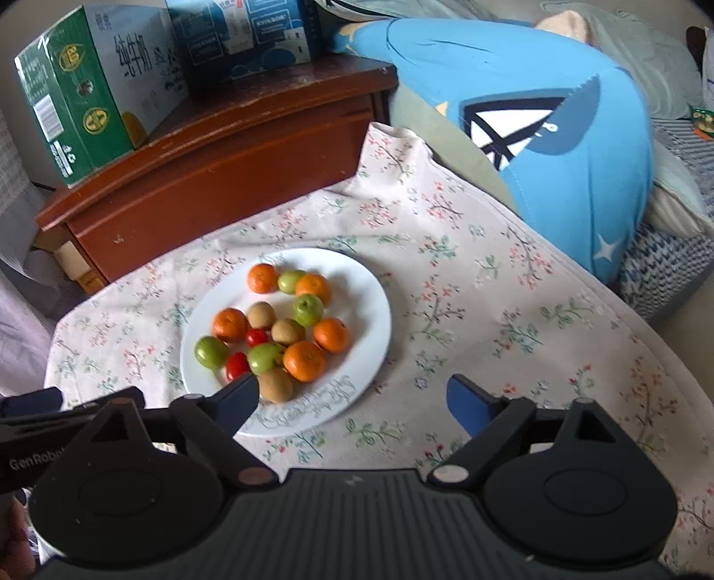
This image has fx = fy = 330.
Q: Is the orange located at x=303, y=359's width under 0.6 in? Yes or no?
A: No.
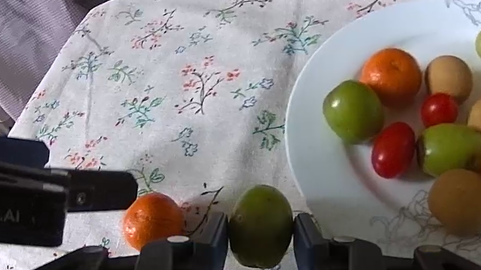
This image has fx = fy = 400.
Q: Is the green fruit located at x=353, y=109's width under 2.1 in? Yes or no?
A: Yes.
